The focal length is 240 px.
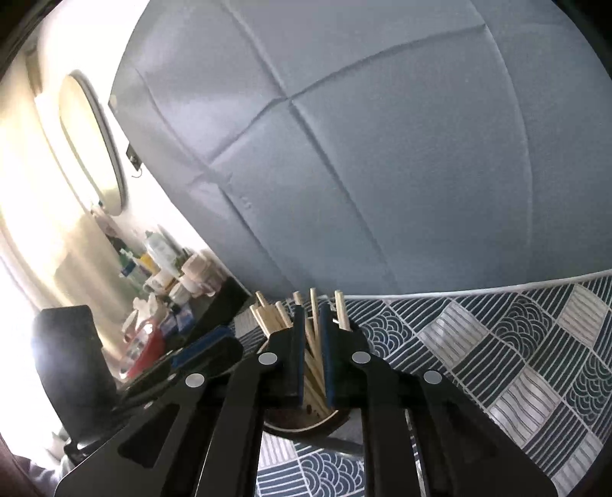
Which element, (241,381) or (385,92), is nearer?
(241,381)

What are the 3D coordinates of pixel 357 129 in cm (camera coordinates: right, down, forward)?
(4.9, -11.7, 19.6)

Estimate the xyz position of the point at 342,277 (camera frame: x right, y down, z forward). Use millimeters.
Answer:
(60, 38, 373)

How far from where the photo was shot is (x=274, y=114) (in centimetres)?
21.8

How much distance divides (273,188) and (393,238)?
166mm

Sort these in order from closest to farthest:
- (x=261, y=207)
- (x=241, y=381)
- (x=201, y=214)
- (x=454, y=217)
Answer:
(x=241, y=381) → (x=454, y=217) → (x=261, y=207) → (x=201, y=214)

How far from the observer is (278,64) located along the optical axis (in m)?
0.174

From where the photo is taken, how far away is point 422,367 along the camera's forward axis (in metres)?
0.243

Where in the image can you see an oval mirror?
(92, 142)

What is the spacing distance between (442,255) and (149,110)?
1.643ft

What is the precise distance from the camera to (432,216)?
0.225 metres

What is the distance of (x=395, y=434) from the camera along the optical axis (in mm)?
44

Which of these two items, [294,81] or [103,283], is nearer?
[294,81]

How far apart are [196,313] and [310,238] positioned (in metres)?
0.370

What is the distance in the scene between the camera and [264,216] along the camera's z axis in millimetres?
349

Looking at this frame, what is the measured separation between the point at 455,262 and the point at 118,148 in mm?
733

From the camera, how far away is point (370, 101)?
0.171m

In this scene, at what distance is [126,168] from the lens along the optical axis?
1.474 feet
